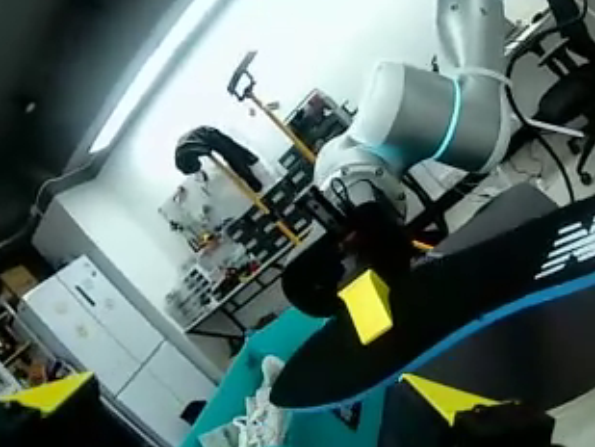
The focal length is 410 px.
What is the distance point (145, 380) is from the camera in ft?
10.313

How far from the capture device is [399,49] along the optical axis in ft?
9.597

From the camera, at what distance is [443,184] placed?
322.8cm

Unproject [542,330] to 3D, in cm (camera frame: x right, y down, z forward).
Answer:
(31.9, 13.1, 44.2)

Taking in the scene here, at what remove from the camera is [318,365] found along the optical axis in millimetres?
241

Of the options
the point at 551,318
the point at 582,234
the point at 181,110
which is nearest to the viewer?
the point at 582,234

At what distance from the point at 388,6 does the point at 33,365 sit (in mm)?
4111

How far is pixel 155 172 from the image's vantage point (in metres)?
3.858

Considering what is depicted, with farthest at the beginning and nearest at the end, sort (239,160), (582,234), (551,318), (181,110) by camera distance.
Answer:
(181,110) → (239,160) → (551,318) → (582,234)

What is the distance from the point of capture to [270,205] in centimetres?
311.0

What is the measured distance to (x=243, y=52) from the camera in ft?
10.669

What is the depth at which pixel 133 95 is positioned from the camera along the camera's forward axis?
3180 millimetres

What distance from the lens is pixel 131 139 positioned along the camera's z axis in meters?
3.816

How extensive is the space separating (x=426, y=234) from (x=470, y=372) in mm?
2794

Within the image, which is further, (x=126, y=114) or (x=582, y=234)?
(x=126, y=114)

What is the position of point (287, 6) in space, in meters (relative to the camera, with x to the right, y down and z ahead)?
(-0.031, -1.797, 3.036)

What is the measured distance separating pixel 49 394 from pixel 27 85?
3.991m

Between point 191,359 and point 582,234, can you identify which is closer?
point 582,234

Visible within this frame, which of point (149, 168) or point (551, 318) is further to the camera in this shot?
point (149, 168)

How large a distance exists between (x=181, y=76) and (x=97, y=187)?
155.1 cm

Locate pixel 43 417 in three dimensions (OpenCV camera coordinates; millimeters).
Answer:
(-50, 39, 63)

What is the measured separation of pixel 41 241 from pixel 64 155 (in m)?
1.044

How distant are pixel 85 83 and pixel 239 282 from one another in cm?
229.8
